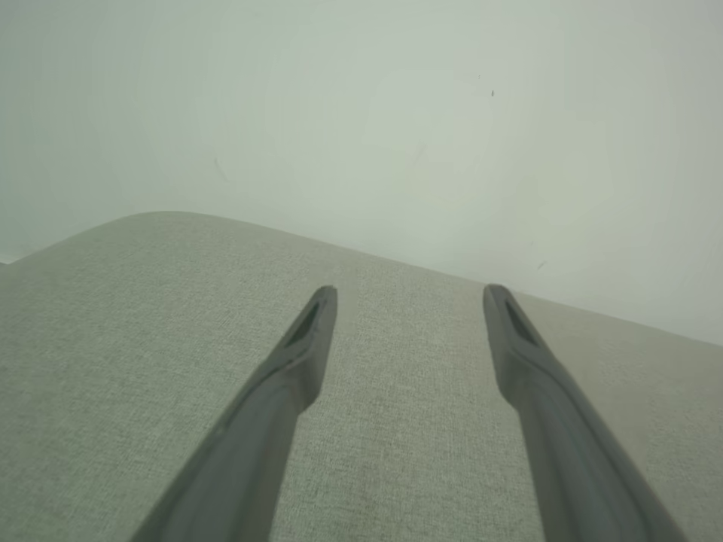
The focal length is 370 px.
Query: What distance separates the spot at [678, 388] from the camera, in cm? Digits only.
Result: 32.3
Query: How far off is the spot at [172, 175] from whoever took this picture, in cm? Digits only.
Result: 64.9
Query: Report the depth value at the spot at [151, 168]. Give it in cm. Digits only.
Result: 64.8
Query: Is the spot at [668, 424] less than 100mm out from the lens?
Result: No
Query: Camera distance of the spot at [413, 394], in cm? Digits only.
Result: 25.8
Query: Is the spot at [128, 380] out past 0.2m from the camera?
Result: Yes
